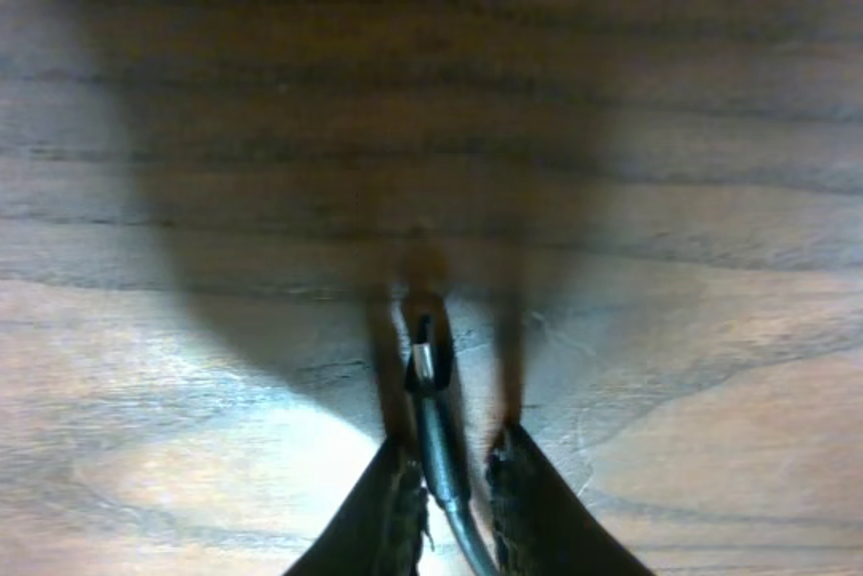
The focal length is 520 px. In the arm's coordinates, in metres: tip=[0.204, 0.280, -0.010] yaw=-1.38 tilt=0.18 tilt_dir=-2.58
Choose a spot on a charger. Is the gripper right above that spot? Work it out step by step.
Charger: at (433, 420)
Where the gripper would land: (436, 470)
Gap right in the picture: about 0.000 m
Gap up in the picture: about 0.013 m
Picture right, in the arm's axes = (cos(yaw), sin(yaw)) = (cos(-1.38), sin(-1.38)) = (0.190, -0.982)
Picture up, in the arm's axes = (-sin(yaw), cos(yaw)) = (0.982, 0.190)
Move = gap right * picture right + gap up * picture up = 0.000 * (0.190, -0.982) + 0.013 * (0.982, 0.190) = (0.013, 0.002) m
New position = tip + move = (0.204, 0.280) + (0.013, 0.002) = (0.217, 0.282) m
Length of the move = sqrt(0.013^2 + 0.002^2) = 0.013 m
Lined up (within 0.02 m)? 0.013 < 0.02, so yes
